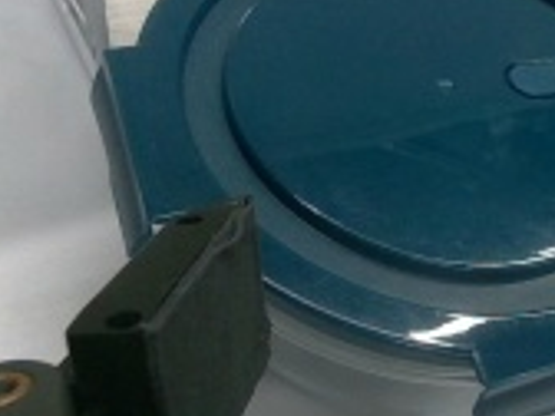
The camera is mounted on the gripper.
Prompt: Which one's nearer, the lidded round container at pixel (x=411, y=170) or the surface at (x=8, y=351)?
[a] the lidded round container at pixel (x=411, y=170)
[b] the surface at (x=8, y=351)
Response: a

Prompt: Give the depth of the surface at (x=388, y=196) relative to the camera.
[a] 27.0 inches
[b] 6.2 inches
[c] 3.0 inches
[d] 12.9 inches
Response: b

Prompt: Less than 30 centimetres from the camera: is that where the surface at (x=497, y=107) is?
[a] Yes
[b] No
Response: a

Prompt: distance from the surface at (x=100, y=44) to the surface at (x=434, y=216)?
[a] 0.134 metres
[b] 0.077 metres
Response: a

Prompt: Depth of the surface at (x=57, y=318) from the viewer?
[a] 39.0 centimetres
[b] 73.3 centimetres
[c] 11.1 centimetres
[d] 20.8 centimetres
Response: d

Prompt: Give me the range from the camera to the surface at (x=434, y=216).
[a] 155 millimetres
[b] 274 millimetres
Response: a

